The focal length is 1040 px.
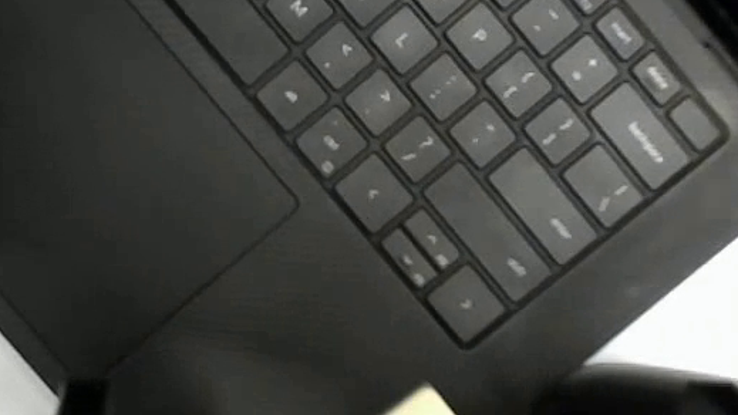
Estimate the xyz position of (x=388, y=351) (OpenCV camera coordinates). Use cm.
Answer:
(0.6, 4.5, 32.6)

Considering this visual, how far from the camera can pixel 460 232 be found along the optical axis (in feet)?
1.074

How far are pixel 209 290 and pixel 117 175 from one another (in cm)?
4.6

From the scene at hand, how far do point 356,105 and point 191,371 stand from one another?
3.78 inches

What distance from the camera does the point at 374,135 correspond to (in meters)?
0.324

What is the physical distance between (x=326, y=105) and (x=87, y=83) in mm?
73

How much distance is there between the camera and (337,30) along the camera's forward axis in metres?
0.323

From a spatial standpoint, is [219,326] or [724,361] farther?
[724,361]

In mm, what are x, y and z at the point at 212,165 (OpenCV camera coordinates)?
(-48, -13, 319)

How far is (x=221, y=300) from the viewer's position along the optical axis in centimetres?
31.9

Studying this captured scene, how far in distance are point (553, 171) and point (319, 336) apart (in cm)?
8.7

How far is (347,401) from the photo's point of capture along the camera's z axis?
32.4 cm

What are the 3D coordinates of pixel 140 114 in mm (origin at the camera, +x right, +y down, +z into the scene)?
(-70, -29, 316)

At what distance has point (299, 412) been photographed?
323 mm

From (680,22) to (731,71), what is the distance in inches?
0.84

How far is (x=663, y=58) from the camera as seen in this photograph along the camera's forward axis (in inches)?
13.27

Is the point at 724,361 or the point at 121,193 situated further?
the point at 724,361

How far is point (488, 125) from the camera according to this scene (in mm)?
329

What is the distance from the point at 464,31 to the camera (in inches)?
12.93

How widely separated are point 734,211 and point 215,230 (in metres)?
0.156
